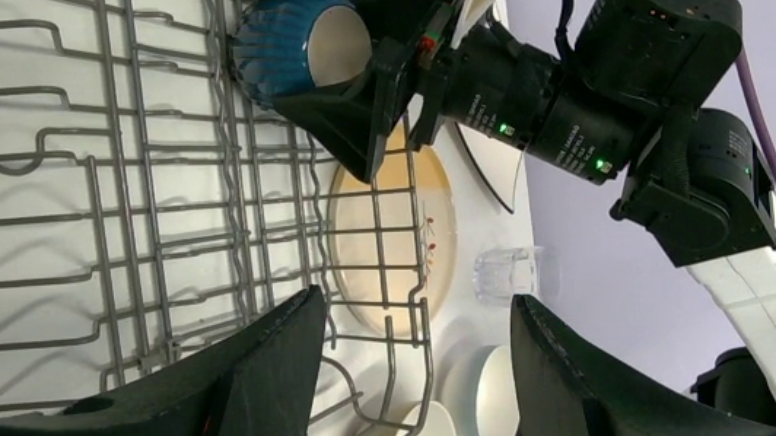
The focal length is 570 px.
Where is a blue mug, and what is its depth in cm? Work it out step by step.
Location: (302, 41)
Edge pixels: (231, 64), (361, 19)
Apparent size = √((361 - 231)² + (64 - 19)²) = 138 px
True size ≈ 9.1 cm
Depth = focal length · true size / apparent size = 570 · 9.1 / 138 = 37.6 cm
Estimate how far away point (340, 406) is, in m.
0.487
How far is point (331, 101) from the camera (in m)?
0.318
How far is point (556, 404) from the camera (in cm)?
9.4
